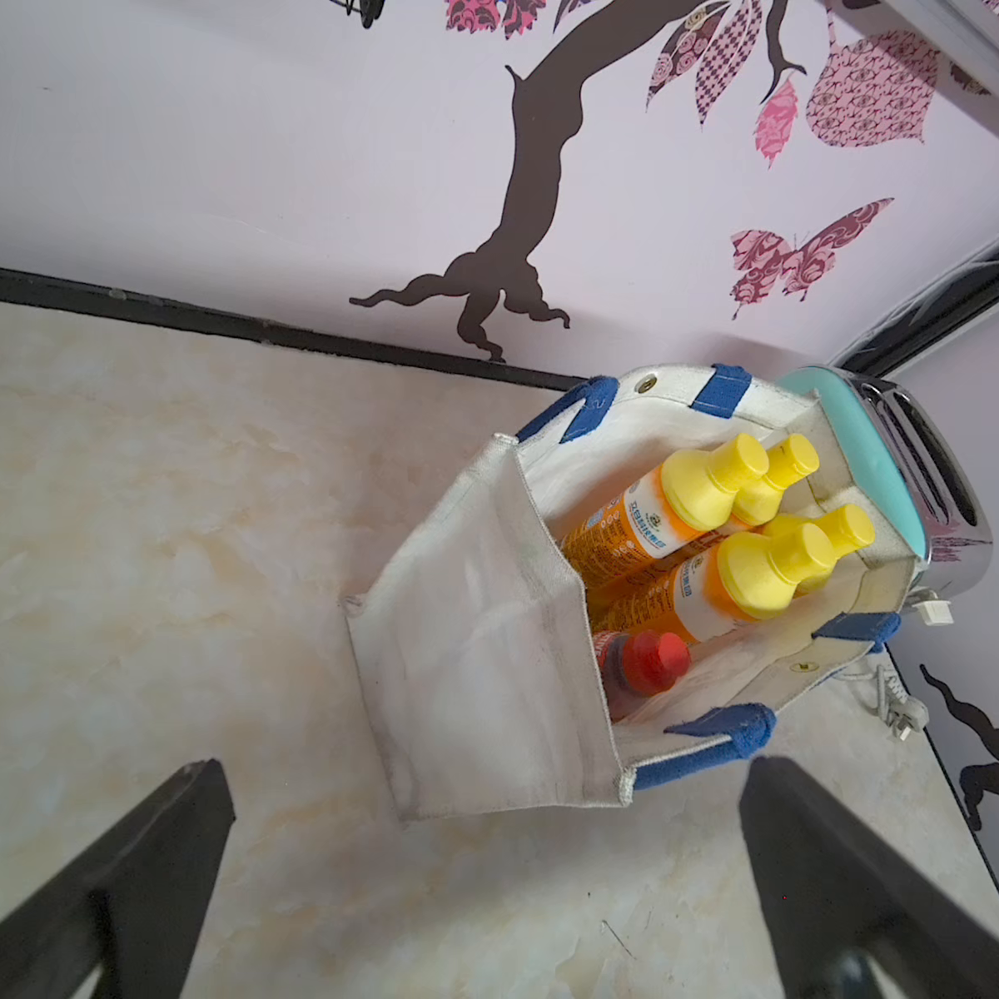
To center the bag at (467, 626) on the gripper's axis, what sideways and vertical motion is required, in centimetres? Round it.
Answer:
Left: 1 centimetre, down: 11 centimetres
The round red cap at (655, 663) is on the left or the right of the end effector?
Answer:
Right
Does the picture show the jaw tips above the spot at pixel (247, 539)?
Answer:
No
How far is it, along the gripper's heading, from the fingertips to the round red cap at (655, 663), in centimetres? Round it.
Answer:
Approximately 15 centimetres
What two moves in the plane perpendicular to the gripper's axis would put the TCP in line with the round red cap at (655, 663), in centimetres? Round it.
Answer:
Right: 9 centimetres, down: 12 centimetres
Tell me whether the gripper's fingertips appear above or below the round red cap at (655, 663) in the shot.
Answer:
Below
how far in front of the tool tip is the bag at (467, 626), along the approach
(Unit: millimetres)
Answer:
Approximately 167 millimetres
